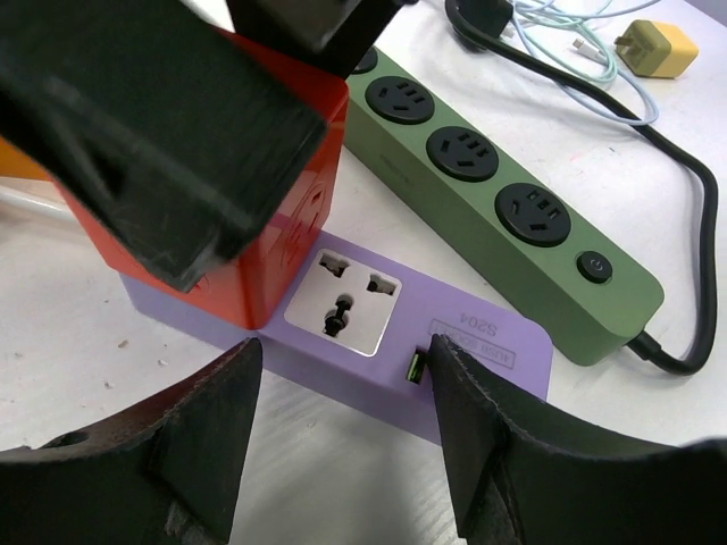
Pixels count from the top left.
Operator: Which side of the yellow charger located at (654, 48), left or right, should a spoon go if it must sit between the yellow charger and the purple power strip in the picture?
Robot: left
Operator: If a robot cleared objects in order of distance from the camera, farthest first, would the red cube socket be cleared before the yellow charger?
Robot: no
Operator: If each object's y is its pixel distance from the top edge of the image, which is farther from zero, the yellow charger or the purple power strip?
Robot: the purple power strip
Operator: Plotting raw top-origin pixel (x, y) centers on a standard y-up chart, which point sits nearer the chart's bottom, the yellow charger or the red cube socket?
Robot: the yellow charger
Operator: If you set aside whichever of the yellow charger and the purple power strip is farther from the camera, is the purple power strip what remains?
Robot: yes
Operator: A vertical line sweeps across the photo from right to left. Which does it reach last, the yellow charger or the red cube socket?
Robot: the red cube socket
